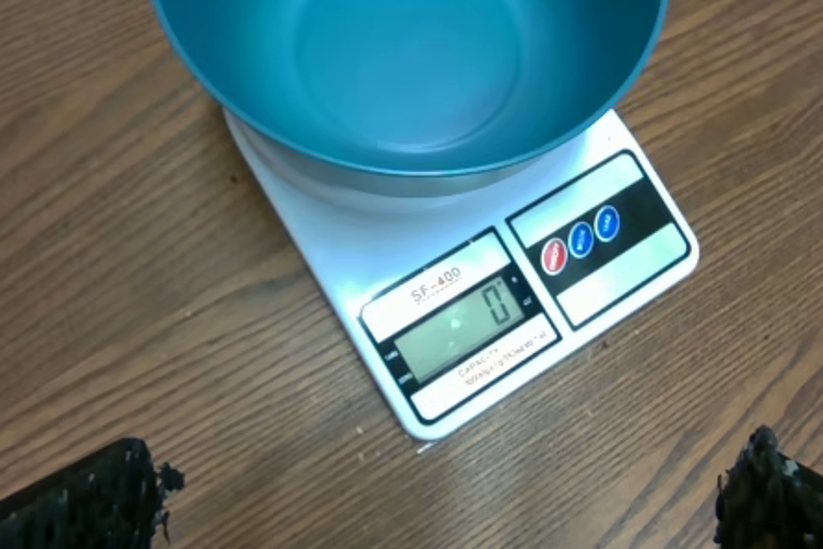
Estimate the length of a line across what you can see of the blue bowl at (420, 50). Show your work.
Real span ≈ 14.2 cm
Edge pixels: (178, 51), (650, 51)
Span in the image = 650 - 178 = 472 px
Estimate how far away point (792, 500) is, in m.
0.082
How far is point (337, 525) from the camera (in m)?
0.237
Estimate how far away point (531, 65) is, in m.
0.247
